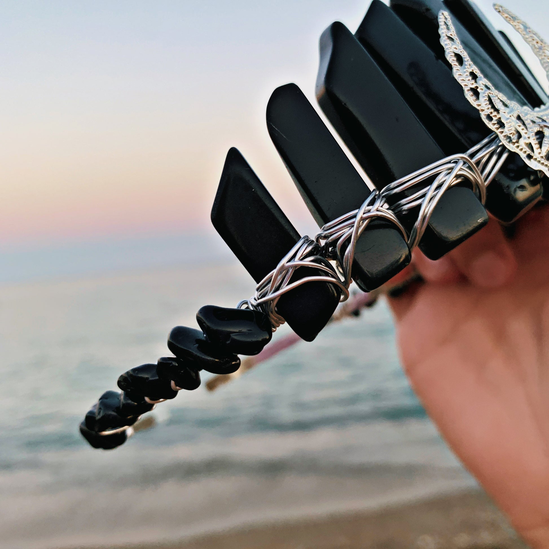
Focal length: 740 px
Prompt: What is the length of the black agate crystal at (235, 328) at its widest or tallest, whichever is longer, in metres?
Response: 0.015 metres

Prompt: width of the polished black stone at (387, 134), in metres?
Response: 0.015 metres

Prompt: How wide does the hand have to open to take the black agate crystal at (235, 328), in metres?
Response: 0.009 metres

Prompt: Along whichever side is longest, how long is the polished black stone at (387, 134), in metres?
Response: 0.050 metres

